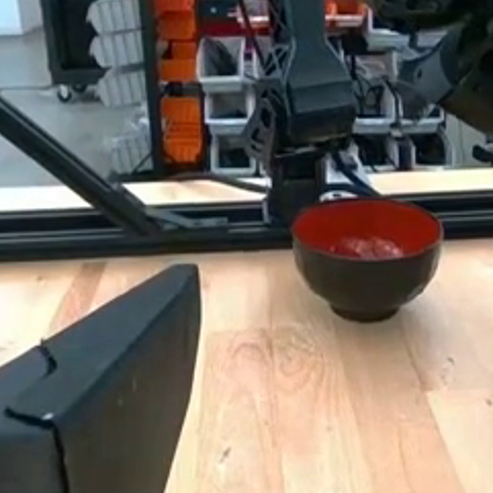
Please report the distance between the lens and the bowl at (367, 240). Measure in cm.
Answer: 54.1 cm
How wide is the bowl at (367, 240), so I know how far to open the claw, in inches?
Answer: 4.0 in
